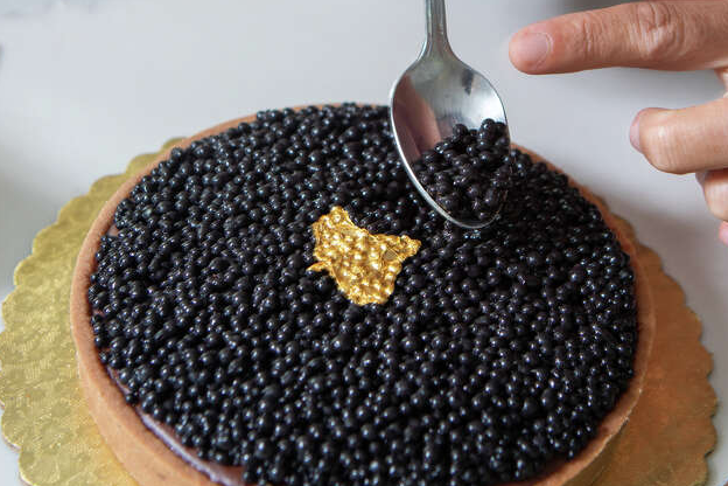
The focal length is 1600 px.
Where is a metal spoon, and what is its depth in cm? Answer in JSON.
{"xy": [434, 68], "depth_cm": 52.4}
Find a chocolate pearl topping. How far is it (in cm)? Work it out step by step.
Location: (336, 361)
Edges: (97, 272), (630, 365)
Apparent size = √((630 - 97)² + (365 - 272)²) = 541 px
True size ≈ 16.2 cm
Distance from the camera = focal length × true size / apparent size = 1600 × 16.2 / 541 = 47.9 cm
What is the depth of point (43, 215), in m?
0.554
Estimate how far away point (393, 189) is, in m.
0.516
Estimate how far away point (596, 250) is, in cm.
51.4
